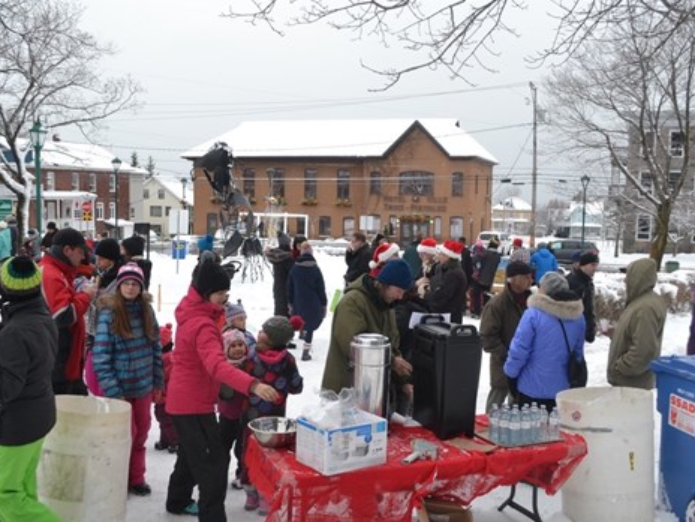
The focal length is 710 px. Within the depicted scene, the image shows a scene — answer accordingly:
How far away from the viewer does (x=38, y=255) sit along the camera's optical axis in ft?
52.0

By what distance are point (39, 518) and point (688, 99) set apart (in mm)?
25593

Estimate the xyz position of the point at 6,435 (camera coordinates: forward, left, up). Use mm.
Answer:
(3694, 1804, -924)

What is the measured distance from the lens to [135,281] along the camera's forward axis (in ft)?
16.3

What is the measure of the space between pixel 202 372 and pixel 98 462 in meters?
0.83

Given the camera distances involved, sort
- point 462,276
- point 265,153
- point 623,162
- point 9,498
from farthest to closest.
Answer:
point 265,153 → point 623,162 → point 462,276 → point 9,498

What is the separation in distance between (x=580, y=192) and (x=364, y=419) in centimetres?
4158

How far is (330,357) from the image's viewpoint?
15.5ft

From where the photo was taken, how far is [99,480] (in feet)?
14.2

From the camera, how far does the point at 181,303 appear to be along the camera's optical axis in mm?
4506

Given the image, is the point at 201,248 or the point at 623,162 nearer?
the point at 201,248

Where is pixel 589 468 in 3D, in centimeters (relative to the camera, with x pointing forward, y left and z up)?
(479, -162, -139)

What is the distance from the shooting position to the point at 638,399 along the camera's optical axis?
5012 mm

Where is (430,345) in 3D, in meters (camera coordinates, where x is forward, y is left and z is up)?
(4.28, -0.50, -0.51)

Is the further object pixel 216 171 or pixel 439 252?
pixel 216 171

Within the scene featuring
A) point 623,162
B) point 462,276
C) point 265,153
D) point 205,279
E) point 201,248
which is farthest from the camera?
point 265,153

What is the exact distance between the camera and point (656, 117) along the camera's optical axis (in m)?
25.9

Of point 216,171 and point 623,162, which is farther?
point 623,162

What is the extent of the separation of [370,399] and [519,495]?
2121 mm

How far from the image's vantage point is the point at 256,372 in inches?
201

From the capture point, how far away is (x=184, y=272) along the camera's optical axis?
23.3 meters

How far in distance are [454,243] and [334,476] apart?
6.59m

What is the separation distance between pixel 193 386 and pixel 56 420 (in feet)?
2.73
